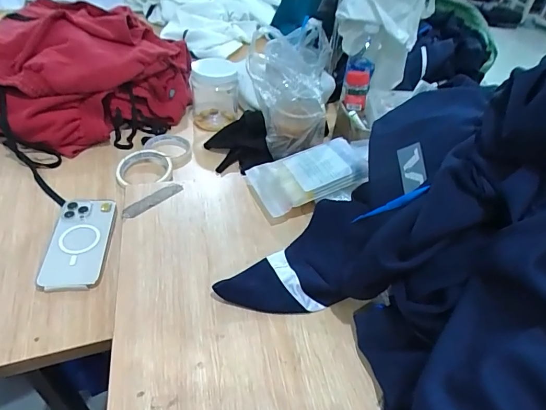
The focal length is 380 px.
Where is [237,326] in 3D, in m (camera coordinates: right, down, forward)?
(-0.040, 0.140, 0.442)

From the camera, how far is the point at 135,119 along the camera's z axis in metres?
0.769

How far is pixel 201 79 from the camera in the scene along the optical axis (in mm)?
781

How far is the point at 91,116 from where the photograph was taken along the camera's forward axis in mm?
720

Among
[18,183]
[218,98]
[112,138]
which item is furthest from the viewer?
[218,98]

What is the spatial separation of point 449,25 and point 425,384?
1594 mm

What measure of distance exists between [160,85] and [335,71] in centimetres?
43.2

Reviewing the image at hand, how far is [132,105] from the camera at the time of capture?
0.757 metres

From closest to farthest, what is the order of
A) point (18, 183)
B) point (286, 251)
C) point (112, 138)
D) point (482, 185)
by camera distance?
1. point (482, 185)
2. point (286, 251)
3. point (18, 183)
4. point (112, 138)

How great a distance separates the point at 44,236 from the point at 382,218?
1.556 ft

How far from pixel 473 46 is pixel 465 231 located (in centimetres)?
75.3

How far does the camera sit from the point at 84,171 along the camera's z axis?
685mm

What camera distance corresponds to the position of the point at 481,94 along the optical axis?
47.6cm

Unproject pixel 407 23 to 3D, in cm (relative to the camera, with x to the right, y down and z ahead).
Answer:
(26.2, -35.1, 74.6)

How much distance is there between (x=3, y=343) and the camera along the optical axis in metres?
0.441

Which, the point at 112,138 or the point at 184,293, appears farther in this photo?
the point at 112,138

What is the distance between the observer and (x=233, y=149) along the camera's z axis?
2.432ft

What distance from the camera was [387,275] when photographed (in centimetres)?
39.7

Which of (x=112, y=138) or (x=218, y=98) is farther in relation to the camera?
(x=218, y=98)

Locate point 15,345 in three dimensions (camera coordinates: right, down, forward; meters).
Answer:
(-0.294, 0.160, 0.439)

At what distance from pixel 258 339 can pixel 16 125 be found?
0.588 metres

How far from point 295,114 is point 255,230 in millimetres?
225

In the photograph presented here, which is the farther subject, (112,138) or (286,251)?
(112,138)
